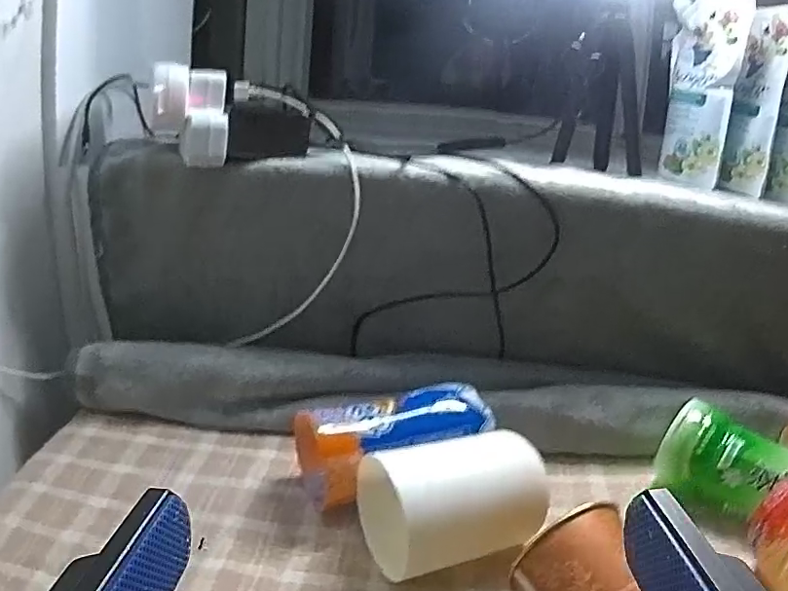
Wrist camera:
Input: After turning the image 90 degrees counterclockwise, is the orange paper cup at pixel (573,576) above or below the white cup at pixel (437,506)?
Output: above
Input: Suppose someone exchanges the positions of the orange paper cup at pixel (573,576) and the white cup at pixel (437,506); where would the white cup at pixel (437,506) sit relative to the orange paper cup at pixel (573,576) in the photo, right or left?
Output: right
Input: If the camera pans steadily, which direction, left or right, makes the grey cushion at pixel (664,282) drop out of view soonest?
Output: left
